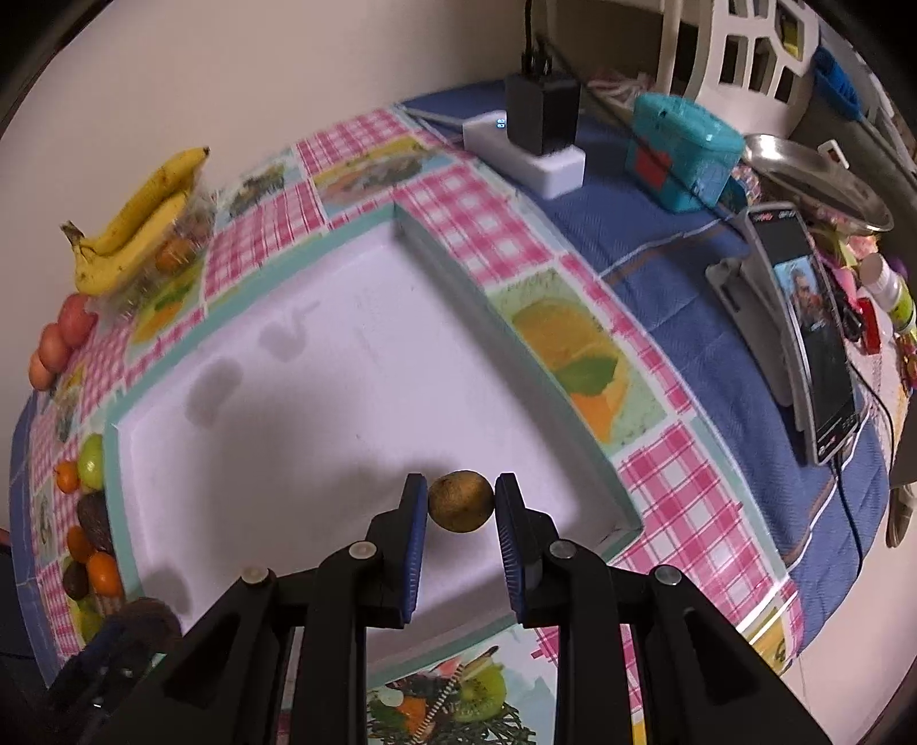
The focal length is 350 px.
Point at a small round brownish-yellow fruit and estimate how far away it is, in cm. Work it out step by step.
Position in the image: (460, 500)
Edges: (461, 470), (461, 533)
Size in pixels = 533 - 470 = 63 px
Actual size ≈ 2.3 cm
Distance from the camera = focal length × actual size / size in pixels = 350 × 2.3 / 63 = 12.8 cm
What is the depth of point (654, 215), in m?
0.21
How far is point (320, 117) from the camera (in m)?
0.32
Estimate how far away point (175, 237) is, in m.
0.24
